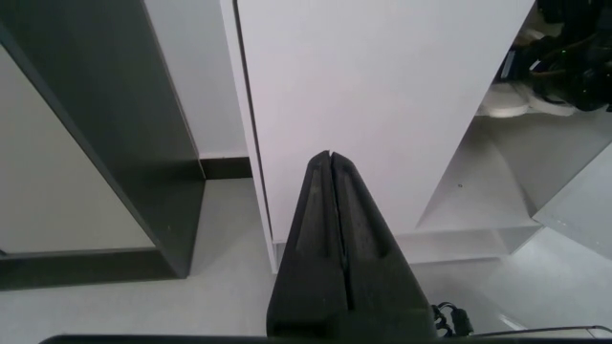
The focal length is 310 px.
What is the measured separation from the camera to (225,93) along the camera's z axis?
0.61 metres

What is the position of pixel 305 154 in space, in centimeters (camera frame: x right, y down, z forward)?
(-0.1, -2.8, 39.2)

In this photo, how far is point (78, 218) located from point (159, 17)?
0.33 metres

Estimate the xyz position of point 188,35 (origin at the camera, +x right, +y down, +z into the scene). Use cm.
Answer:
(-19.4, -23.2, 51.5)

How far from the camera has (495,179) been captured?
0.62 metres

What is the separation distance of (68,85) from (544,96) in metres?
0.56

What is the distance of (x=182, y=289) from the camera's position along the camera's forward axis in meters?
0.62

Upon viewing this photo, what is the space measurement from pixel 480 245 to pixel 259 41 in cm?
62.0

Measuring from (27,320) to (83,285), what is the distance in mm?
99

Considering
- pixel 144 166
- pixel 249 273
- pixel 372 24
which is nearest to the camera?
pixel 372 24

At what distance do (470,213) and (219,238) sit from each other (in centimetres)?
51.3

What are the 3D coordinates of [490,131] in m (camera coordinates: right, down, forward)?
(0.403, -0.099, 0.684)

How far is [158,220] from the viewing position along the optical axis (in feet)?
1.70

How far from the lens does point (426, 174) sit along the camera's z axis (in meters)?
0.44

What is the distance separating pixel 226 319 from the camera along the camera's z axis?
587mm

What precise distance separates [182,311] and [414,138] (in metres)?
0.52

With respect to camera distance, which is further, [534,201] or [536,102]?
[534,201]

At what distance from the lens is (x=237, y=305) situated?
604mm

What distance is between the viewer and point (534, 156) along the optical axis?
0.56 m

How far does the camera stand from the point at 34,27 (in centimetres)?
28.3

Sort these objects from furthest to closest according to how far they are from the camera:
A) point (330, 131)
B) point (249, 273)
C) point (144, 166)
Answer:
1. point (249, 273)
2. point (144, 166)
3. point (330, 131)

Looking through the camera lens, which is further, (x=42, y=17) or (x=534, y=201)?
(x=534, y=201)
